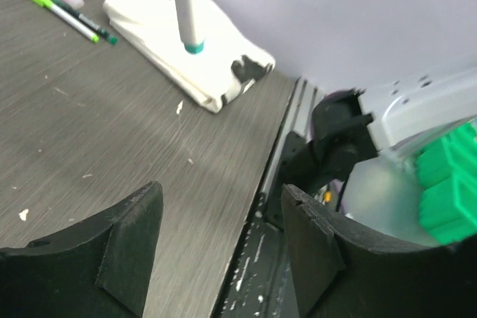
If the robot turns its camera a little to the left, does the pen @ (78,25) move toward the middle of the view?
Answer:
yes
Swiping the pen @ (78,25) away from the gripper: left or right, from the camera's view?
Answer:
left
